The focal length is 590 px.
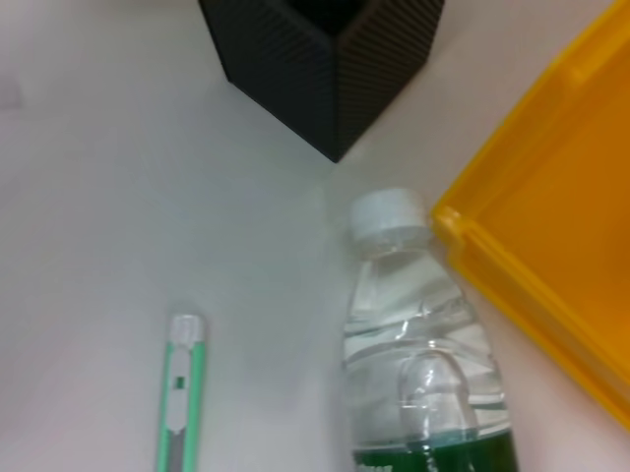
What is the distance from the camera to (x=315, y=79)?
0.21m

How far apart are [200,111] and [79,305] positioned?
0.11 meters

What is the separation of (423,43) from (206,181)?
0.12 metres

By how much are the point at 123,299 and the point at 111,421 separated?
52mm

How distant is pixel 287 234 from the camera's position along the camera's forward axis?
0.27 m

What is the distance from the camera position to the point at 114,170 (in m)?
0.28

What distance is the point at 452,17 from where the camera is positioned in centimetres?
29.9

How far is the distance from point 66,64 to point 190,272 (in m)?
0.12

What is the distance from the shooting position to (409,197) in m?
0.24

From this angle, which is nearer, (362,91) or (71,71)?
(362,91)

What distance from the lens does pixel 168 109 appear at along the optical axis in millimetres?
290

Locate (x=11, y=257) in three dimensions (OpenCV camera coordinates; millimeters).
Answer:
(-141, 9, 273)

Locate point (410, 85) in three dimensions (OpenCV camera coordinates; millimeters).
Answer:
(43, -74, 291)

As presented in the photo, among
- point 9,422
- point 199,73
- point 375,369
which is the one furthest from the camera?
point 199,73

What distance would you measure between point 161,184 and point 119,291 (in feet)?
0.17

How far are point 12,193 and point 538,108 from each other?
0.767 ft

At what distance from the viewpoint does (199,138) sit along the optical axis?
0.939 ft

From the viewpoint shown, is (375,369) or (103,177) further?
(103,177)

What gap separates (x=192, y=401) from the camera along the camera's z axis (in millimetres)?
248

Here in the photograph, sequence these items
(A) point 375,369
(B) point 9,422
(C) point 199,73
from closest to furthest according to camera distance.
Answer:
(A) point 375,369 → (B) point 9,422 → (C) point 199,73

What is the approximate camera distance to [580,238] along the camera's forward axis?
270 mm

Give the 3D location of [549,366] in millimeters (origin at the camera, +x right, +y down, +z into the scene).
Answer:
(97, 55, 257)

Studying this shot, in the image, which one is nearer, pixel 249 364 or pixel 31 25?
pixel 249 364
